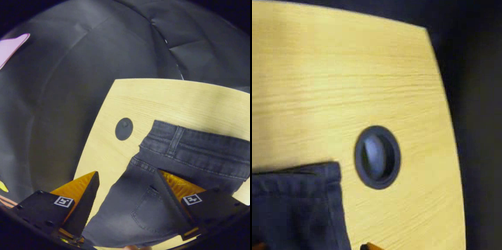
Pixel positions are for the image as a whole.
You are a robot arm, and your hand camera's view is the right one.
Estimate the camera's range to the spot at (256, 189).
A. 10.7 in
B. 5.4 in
B. 5.4 in
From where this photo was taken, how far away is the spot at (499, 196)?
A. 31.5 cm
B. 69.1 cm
A. 31.5 cm
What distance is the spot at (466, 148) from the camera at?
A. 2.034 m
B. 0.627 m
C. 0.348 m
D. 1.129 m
C. 0.348 m
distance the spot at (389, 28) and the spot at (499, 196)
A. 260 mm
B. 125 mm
A. 260 mm
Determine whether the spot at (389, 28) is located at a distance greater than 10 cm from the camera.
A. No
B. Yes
B. Yes
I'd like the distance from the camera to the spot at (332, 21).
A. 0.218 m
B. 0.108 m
A. 0.218 m
